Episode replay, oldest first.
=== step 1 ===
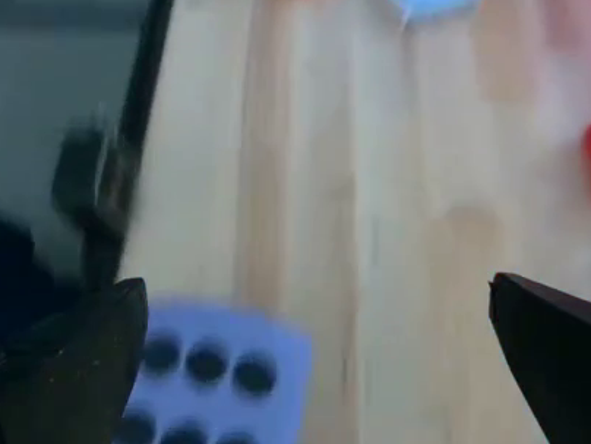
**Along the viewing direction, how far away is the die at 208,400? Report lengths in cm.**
About 18.2 cm

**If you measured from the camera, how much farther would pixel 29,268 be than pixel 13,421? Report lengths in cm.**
About 23.0 cm

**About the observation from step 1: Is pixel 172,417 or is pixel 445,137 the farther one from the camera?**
Pixel 445,137

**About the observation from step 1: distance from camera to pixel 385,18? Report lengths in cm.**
About 36.9 cm

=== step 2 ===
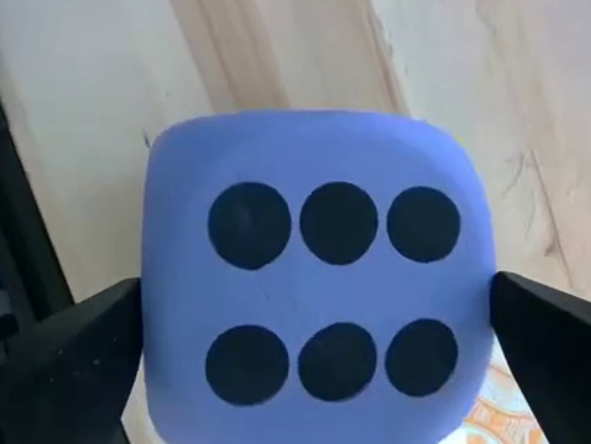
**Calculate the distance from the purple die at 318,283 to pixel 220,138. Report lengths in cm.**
About 3.6 cm

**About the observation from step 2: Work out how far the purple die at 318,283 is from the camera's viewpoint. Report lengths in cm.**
About 9.9 cm

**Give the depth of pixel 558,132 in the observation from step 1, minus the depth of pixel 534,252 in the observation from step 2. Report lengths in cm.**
12.9 cm

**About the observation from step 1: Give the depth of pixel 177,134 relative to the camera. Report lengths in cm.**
About 32.1 cm

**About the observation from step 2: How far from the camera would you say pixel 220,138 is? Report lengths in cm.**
About 9.6 cm

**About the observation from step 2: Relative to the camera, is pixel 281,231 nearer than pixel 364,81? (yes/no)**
Yes

